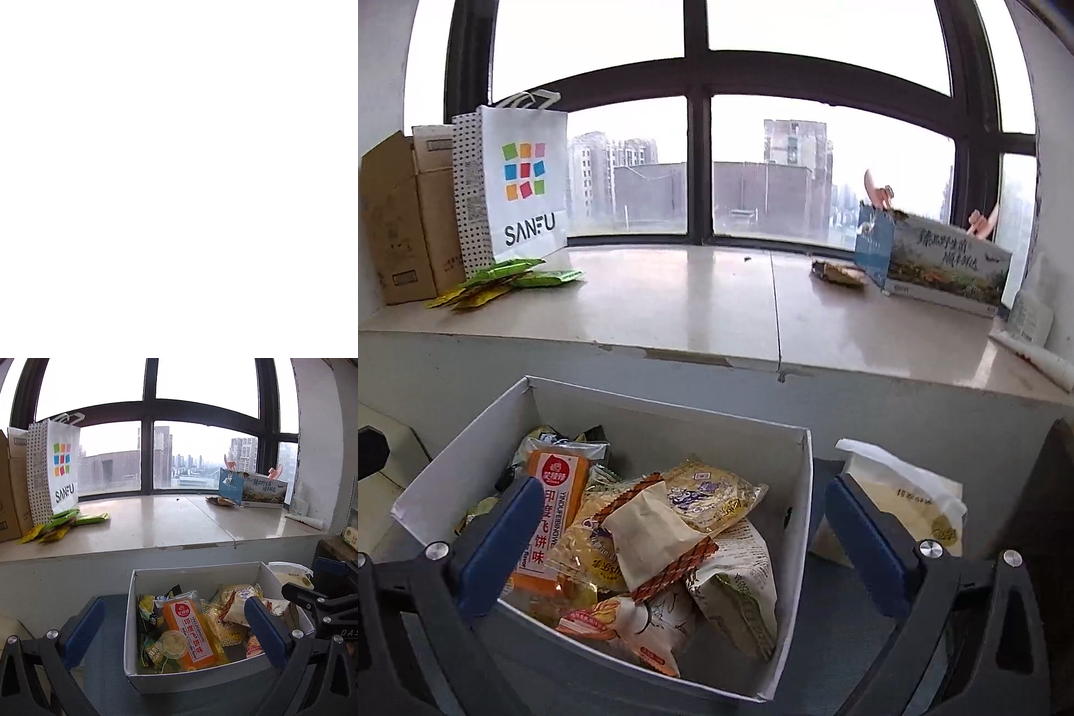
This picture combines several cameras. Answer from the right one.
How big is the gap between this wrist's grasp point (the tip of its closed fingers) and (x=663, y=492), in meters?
0.107

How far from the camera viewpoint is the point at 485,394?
0.426 metres

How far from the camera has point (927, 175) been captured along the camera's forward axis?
2.186 ft

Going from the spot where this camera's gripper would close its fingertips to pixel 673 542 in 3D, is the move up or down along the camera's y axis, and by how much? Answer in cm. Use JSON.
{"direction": "down", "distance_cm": 6.3}

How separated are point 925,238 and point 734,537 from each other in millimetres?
595

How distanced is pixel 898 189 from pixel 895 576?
3.022 feet

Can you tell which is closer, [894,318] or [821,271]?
[894,318]

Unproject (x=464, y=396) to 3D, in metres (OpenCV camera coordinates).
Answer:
(-0.407, 0.056, 0.438)

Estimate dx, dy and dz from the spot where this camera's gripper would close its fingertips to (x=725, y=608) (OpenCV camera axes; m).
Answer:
(0.021, 0.081, 0.012)

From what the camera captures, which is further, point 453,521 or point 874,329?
point 874,329

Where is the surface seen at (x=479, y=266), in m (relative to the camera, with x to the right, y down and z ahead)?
(-0.500, -0.209, 0.582)

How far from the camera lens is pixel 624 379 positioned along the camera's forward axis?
37.4 centimetres

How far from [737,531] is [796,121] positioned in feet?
2.814

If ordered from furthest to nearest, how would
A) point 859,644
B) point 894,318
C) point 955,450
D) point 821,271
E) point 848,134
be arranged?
1. point 848,134
2. point 821,271
3. point 894,318
4. point 955,450
5. point 859,644

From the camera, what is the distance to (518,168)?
1.912 feet

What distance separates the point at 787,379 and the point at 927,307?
396mm

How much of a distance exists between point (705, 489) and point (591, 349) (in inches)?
8.26

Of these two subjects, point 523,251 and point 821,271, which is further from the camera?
point 523,251

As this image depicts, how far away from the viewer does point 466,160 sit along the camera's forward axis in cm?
46.7

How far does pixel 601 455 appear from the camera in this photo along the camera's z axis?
0.894ft

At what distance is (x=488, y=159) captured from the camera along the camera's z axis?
0.487 metres

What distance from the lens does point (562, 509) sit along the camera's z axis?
9.01 inches

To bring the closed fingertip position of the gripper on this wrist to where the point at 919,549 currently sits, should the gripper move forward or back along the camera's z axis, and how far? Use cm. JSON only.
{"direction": "back", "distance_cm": 6.0}

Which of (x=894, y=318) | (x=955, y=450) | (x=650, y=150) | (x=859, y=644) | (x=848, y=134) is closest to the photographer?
(x=859, y=644)

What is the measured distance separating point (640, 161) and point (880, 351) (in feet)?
2.458

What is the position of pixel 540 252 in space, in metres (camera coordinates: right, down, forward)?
(-0.432, -0.273, 0.743)

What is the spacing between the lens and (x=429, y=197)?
43.6cm
